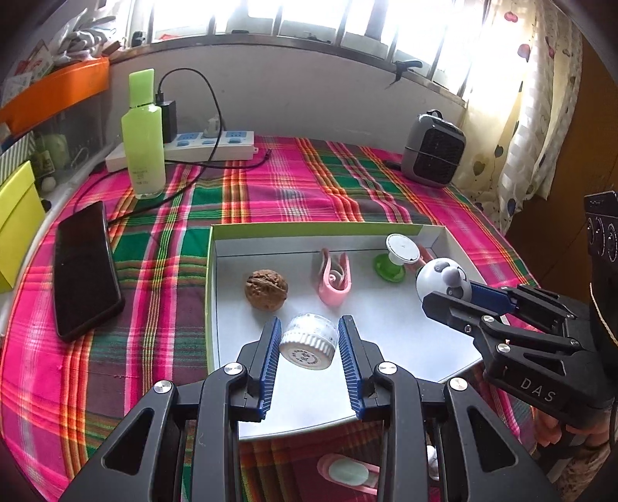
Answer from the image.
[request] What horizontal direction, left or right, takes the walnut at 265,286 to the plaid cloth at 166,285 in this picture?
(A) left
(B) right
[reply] A
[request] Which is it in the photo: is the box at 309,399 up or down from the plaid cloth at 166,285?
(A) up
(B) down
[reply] B
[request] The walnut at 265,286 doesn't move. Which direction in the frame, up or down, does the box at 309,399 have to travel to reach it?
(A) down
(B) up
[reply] B
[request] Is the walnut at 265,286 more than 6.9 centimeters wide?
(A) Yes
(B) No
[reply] B
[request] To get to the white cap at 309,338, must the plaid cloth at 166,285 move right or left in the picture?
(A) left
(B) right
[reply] B
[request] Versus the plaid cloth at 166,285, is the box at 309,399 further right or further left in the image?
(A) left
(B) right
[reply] B
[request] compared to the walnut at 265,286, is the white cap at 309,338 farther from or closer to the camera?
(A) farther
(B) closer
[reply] B
